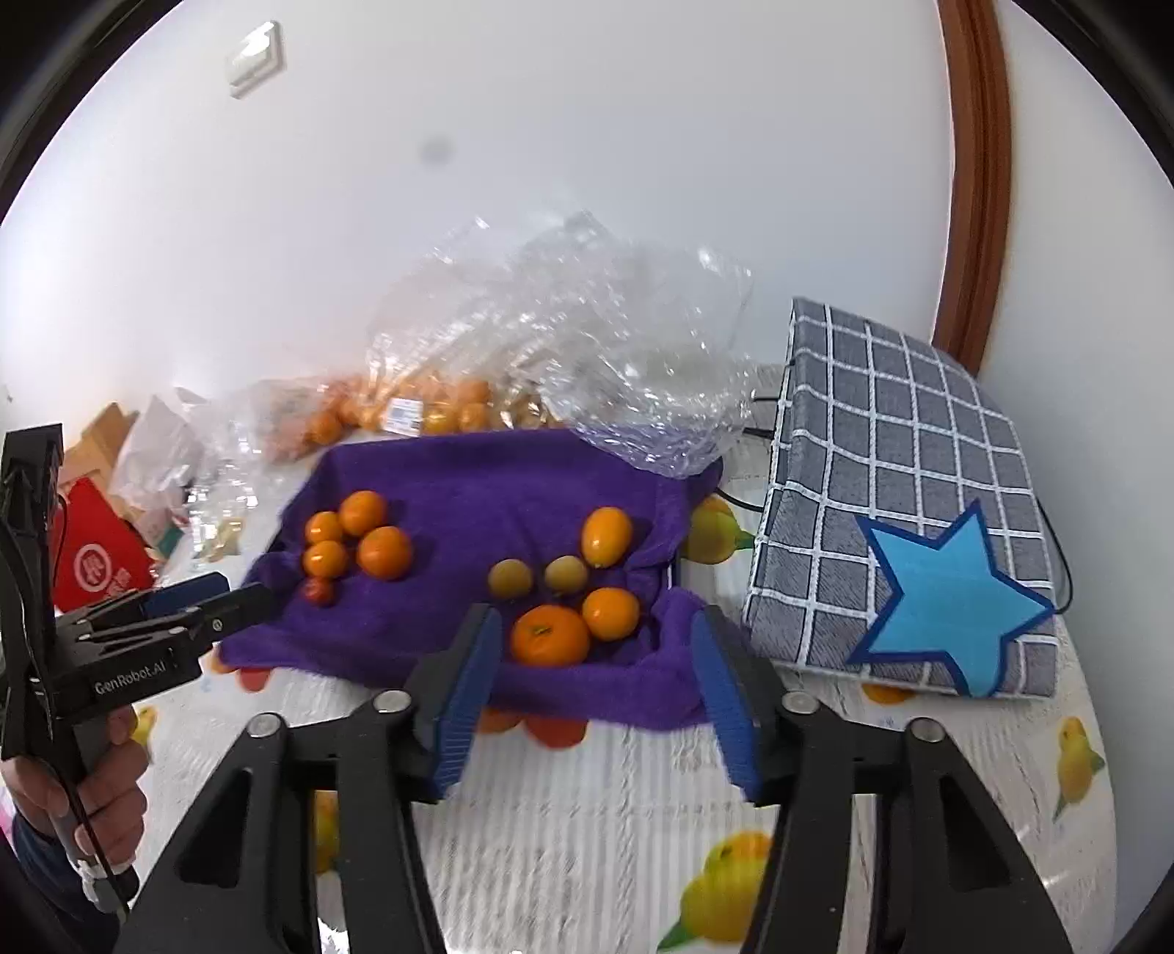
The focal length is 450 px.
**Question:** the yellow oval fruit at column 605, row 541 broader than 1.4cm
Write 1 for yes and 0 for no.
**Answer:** 1

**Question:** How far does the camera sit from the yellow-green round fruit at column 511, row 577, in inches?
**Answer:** 11.0in

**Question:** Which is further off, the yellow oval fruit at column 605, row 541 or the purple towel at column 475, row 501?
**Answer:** The purple towel

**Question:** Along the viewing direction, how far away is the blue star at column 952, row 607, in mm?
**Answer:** 212mm

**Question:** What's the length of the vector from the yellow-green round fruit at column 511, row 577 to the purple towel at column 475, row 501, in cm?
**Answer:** 10.4cm

